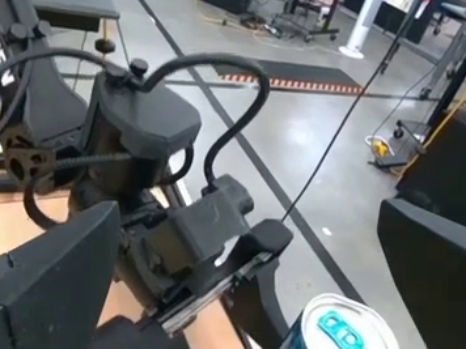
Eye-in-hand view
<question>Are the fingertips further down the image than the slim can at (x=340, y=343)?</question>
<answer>no</answer>
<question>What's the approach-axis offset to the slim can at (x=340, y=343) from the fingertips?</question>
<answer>approximately 6.4 centimeters</answer>
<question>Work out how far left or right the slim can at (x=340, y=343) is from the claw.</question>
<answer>5.2 centimeters to the right</answer>
